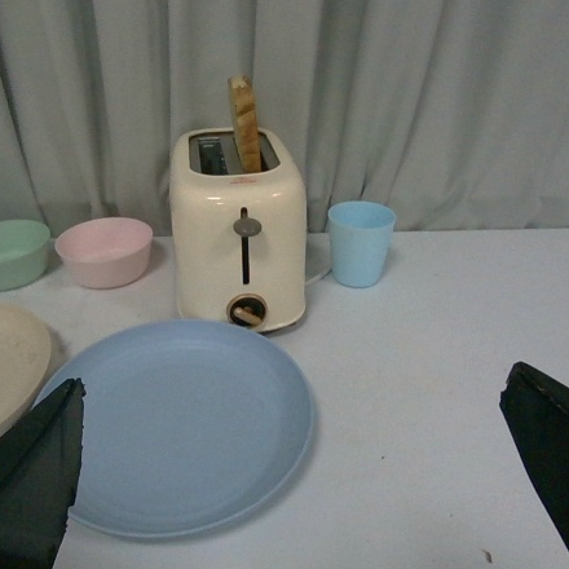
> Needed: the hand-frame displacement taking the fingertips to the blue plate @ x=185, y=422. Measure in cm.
4.6 to the left / 25.6 down / 22.8 forward
